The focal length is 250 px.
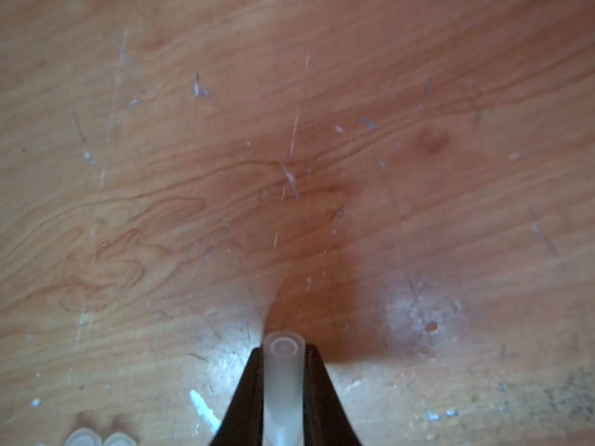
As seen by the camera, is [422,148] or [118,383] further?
[118,383]

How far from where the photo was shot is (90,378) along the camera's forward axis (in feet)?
0.371

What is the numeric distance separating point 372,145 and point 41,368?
0.175 meters

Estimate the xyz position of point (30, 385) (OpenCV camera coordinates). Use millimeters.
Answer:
(-131, 74, 118)

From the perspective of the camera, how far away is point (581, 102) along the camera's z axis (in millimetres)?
77

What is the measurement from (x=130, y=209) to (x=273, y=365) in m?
0.078

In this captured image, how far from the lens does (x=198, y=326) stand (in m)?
0.102

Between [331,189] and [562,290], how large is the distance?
0.081 metres

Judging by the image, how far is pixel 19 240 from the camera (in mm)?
103

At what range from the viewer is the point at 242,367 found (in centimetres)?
10.4

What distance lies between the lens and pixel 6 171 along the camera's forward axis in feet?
0.318

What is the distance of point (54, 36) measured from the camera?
0.279 feet

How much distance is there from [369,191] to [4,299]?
0.167 metres

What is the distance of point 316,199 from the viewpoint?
8.9cm

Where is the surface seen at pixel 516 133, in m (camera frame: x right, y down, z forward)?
(0.067, -0.026, 0.080)

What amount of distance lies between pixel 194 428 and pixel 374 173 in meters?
0.128

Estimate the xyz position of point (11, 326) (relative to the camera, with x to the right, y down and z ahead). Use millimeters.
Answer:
(-135, 46, 112)

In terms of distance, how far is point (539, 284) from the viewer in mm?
88

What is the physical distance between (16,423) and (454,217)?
222mm

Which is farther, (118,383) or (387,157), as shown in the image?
(118,383)
